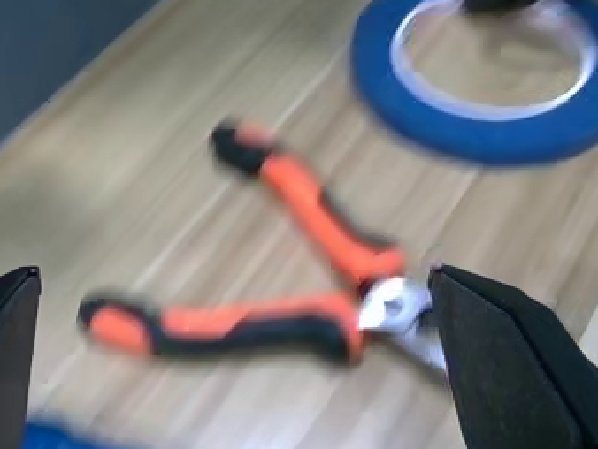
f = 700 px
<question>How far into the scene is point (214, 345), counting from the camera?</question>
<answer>252 mm from the camera.</answer>
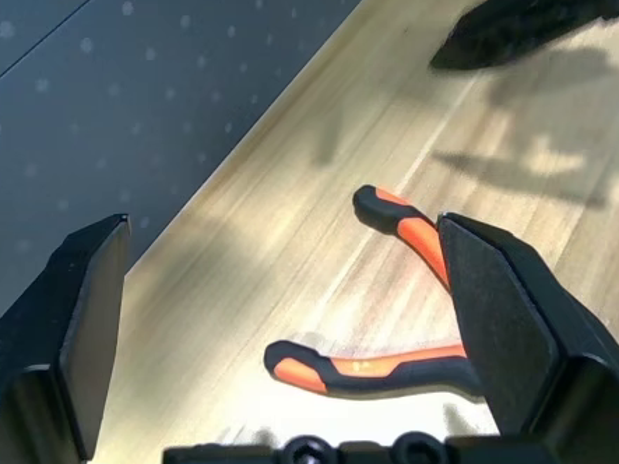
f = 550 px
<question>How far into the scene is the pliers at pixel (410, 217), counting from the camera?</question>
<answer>275 mm from the camera.</answer>
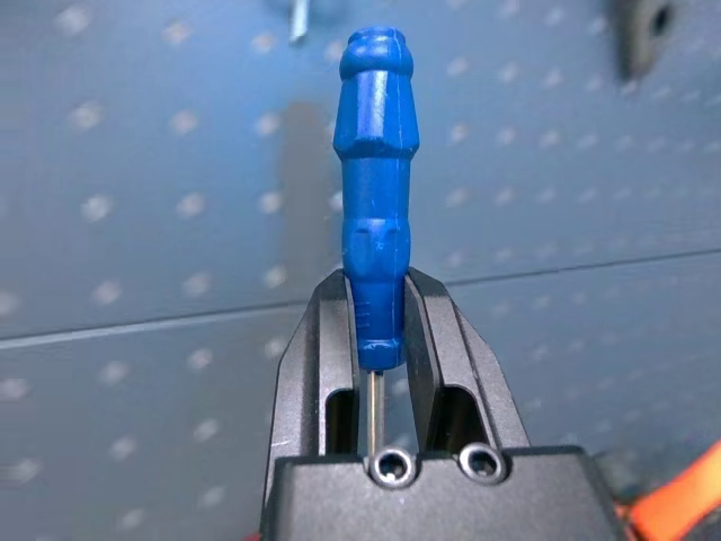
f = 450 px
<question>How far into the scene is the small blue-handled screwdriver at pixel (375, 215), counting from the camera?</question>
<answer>165 mm from the camera.</answer>
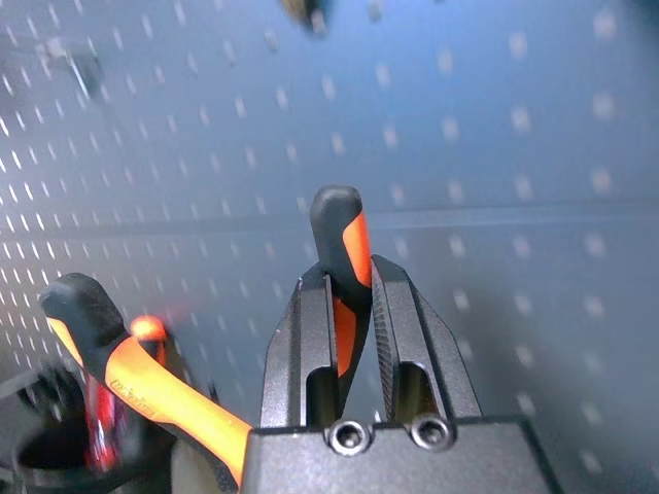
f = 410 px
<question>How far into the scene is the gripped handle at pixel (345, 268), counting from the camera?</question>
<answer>110 mm from the camera.</answer>
